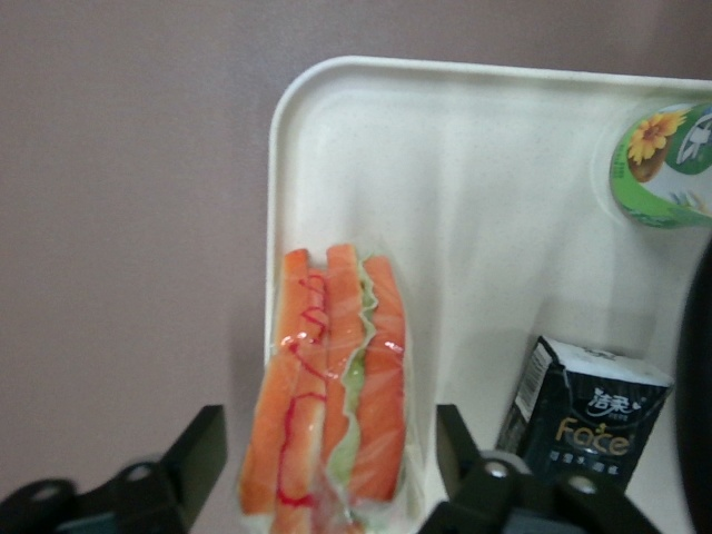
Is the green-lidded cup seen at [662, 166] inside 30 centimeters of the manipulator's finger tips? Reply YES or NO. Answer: YES
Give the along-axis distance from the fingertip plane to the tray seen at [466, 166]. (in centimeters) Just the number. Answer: 4.4
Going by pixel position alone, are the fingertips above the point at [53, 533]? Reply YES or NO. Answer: YES
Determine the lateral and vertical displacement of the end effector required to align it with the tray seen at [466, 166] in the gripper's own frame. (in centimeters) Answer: 5.6 to the right; 9.3 up
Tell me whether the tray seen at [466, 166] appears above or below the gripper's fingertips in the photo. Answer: above
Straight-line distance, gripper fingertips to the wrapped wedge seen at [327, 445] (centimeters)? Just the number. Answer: 3.6
